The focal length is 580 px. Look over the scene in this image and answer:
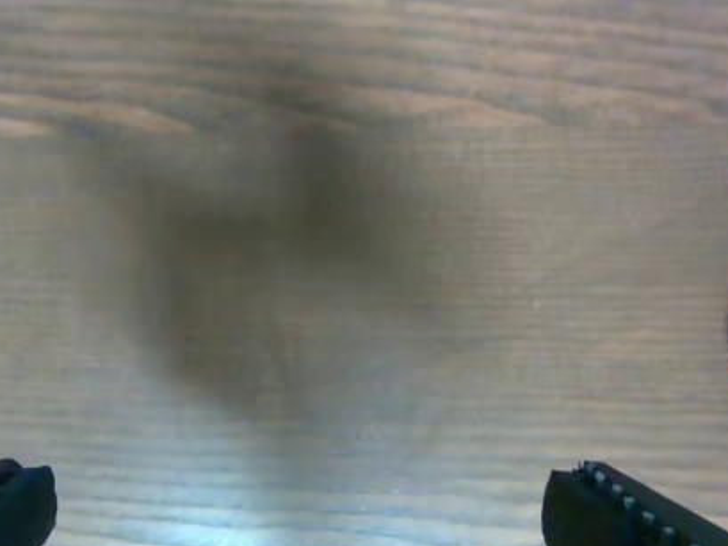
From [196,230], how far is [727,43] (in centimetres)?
26.8

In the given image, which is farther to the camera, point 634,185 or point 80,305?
point 634,185

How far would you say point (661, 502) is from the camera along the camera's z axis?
0.266 ft

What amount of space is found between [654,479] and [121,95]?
0.932ft

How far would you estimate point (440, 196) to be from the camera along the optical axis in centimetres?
26.4

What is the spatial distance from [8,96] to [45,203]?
2.15 inches

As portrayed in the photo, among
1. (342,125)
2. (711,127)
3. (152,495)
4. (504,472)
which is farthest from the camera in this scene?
(711,127)

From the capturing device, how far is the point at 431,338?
25.0 cm

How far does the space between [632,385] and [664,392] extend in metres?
0.01

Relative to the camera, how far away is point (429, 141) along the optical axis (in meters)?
0.27

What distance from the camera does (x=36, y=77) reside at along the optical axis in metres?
0.25

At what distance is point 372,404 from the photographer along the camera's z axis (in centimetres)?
24.1

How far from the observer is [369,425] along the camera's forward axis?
239 millimetres

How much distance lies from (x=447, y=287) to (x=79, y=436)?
0.546 feet

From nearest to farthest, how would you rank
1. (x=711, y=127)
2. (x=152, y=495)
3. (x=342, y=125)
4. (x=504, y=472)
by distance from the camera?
(x=152, y=495), (x=504, y=472), (x=342, y=125), (x=711, y=127)

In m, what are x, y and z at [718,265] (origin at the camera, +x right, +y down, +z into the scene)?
(0.157, -0.003, 0.274)

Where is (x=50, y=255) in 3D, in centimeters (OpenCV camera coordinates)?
(-13.5, -0.8, 23.6)

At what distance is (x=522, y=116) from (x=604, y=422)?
0.14 m

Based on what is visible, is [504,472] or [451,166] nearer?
[504,472]

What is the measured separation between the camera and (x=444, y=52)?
0.28m

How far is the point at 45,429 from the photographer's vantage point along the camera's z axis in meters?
0.22

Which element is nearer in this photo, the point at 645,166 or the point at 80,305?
the point at 80,305

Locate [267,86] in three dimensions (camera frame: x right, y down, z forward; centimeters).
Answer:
(-4.5, -8.6, 26.4)
